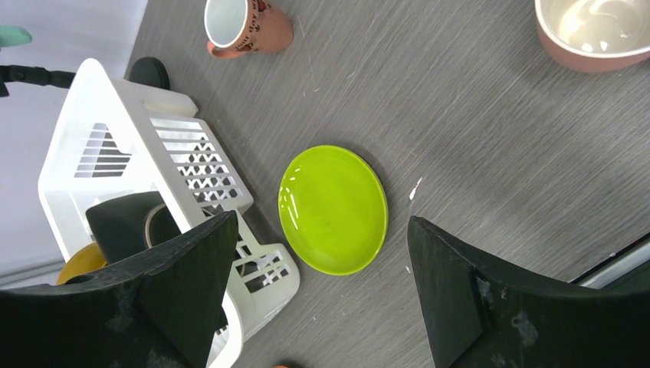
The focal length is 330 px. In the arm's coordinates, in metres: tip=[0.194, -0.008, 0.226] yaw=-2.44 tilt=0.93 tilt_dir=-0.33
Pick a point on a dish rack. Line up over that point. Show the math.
Dish rack: pixel (154, 149)
Where the gripper would land: (448, 179)
Error right in the picture ≈ -0.279 m
Error up in the picture ≈ 0.030 m
Picture right, in the arm's axes = (cos(yaw), sin(yaw)) = (cos(-2.44), sin(-2.44)) = (-0.764, -0.645)
Picture up, in the arm's axes = (-sin(yaw), cos(yaw)) = (0.645, -0.764)
Move = error right × picture right + error up × picture up = -0.279 × (-0.764, -0.645) + 0.030 × (0.645, -0.764) = (0.233, 0.157) m
Goal = tip + move = (0.194, -0.008) + (0.233, 0.157) = (0.427, 0.149) m
Distance to move = √(0.233² + 0.157²) = 0.281 m
Already lined up (within 0.02 m)? 0.281 ≥ 0.02, so no
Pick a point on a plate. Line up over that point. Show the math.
Plate: pixel (333, 207)
Where the gripper would land: (448, 179)
Error right in the picture ≈ -0.129 m
Error up in the picture ≈ -0.040 m
Picture right, in the arm's axes = (cos(yaw), sin(yaw)) = (cos(-2.44), sin(-2.44)) = (-0.764, -0.645)
Picture up, in the arm's axes = (-sin(yaw), cos(yaw)) = (0.645, -0.764)
Move = error right × picture right + error up × picture up = -0.129 × (-0.764, -0.645) + (-0.040) × (0.645, -0.764) = (0.073, 0.114) m
Goal = tip + move = (0.194, -0.008) + (0.073, 0.114) = (0.267, 0.106) m
Distance to move = √(0.073² + 0.114²) = 0.135 m
Already lined up (within 0.02 m)? 0.135 ≥ 0.02, so no
